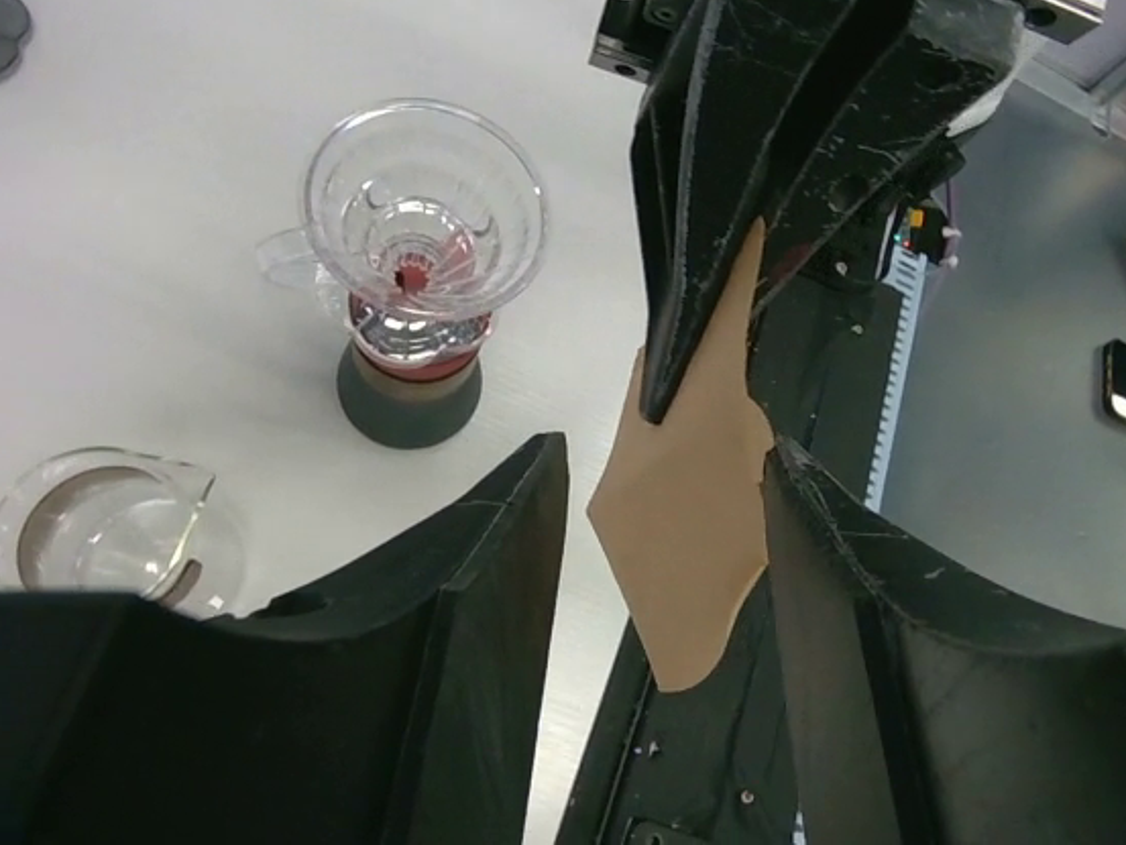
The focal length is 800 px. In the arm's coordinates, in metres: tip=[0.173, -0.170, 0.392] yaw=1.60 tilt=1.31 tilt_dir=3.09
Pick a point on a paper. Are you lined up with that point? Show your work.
Paper: at (674, 510)
Going straight down, the gripper lands at: (487, 634)
Error right in the image: about 0.018 m
Error up in the image: about 0.003 m
Image right, in the arm's axes = (cos(yaw), sin(yaw)) = (cos(1.60), sin(1.60)) = (-0.029, 1.000)
Image up, in the arm's axes = (-sin(yaw), cos(yaw)) = (-1.000, -0.029)
Move = error right * image right + error up * image up = 0.018 * (-0.029, 1.000) + 0.003 * (-1.000, -0.029) = (-0.004, 0.018) m
New position = tip + move = (0.173, -0.170) + (-0.004, 0.018) = (0.169, -0.152) m
Distance to move = sqrt((-0.004)^2 + 0.018^2) = 0.018 m
Lined up (within 0.02 m)? 0.018 < 0.02, so yes
